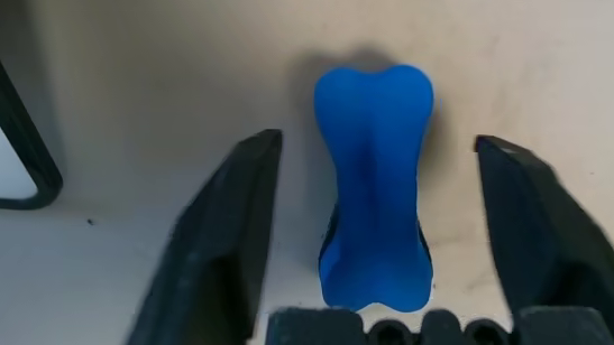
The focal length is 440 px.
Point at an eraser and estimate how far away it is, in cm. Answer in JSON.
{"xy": [376, 185], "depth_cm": 11.2}
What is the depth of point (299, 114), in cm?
13.1
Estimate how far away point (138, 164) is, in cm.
13.1
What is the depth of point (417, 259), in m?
0.113
